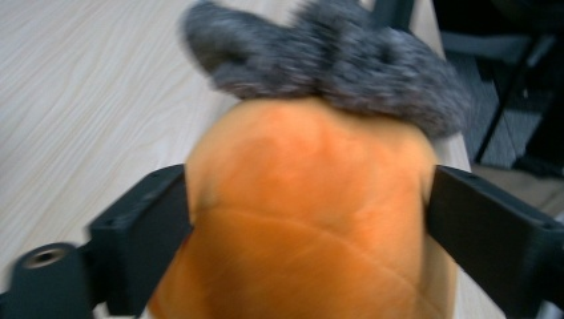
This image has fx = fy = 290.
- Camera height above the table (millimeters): 177
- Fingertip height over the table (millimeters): 80
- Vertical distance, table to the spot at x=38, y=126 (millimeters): 0
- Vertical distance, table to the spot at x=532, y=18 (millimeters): 42
